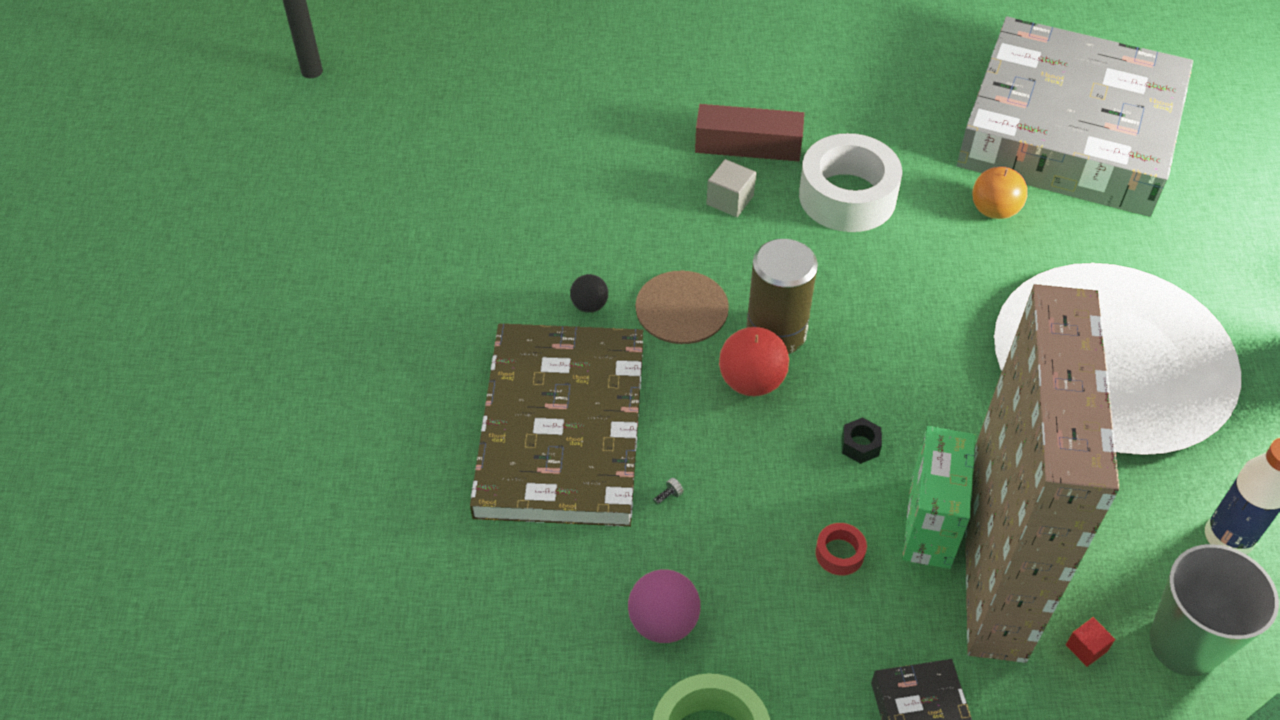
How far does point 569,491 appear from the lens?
1306 mm

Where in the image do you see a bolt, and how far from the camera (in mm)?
(670, 490), 1322 mm

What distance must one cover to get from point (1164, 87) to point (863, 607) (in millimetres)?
790

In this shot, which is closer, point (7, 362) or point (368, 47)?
point (7, 362)

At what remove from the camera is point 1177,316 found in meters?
1.460

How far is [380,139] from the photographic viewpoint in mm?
1648

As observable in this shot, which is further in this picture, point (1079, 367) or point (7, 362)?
point (7, 362)

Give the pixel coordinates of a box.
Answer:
(1078, 115)

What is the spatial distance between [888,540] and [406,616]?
0.470m

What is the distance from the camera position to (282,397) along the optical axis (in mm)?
1407

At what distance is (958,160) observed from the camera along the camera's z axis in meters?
1.610

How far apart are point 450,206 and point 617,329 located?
0.290m

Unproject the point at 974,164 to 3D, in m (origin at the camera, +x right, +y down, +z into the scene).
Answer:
(0.404, -0.236, 1.605)

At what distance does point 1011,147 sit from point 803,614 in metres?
0.646

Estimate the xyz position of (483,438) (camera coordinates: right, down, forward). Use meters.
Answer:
(-0.158, 0.079, 1.344)

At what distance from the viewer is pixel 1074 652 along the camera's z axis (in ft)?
4.021

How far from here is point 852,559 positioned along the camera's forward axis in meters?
1.267

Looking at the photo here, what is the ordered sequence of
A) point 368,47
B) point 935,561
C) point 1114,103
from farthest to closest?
point 368,47 > point 1114,103 > point 935,561

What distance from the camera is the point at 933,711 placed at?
3.821 feet
